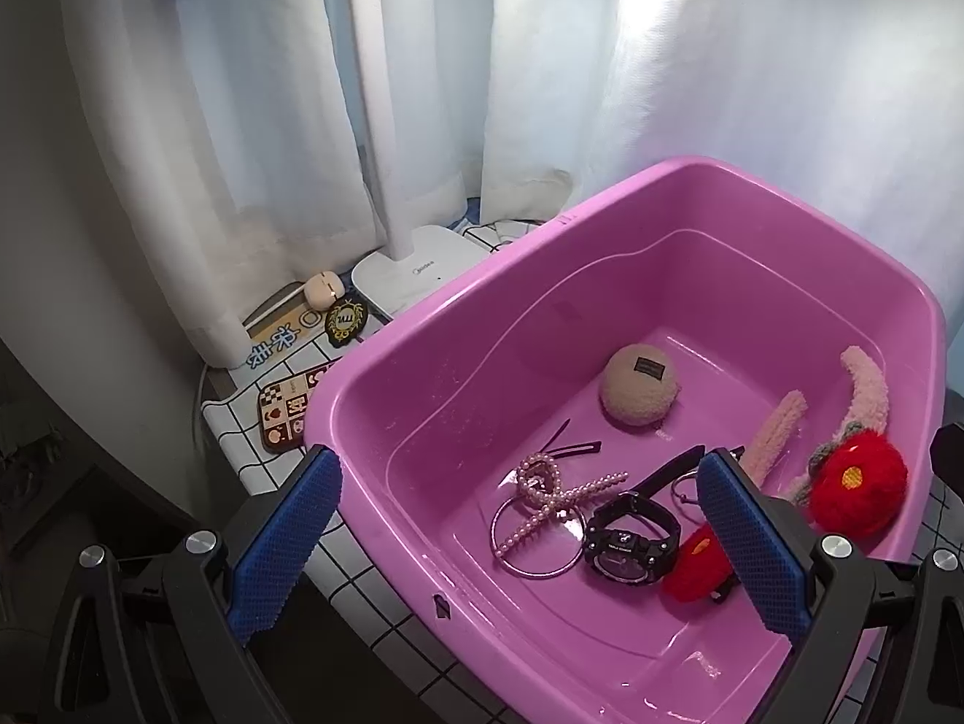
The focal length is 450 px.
Q: To widen the gap between the beige round puff at column 641, row 384 and the white desk lamp at column 415, row 267, which way in the picture should the beige round puff at column 641, row 384 be slid, right or left?
(1) left
(2) right
A: (2)
Q: Suppose the red flower at column 857, row 482 and the pearl hair clip at column 557, row 493 swapped spots. In the image, which side of the pearl hair clip at column 557, row 493 would the red flower at column 857, row 482 then be on: right or left?
(1) left
(2) right
A: (1)
Q: To get the small earbud case at column 321, row 289 out of the picture by the longest sideways route, do I slide it right or left?
(1) left
(2) right
A: (2)
Q: If this photo were mirrored horizontally, would the white desk lamp at column 415, row 267 appear to the left or right of the red flower at column 857, row 482?
(1) left
(2) right
A: (2)
Q: To get rid of the beige round puff at column 641, row 384 with a single half-width crop, which side should I cut away, left or right?
(1) left
(2) right
A: (2)
Q: If the image is covered over from the top downward, is the black hair pin at column 575, row 447 hidden before the white desk lamp at column 415, row 267?
(1) yes
(2) no
A: (2)
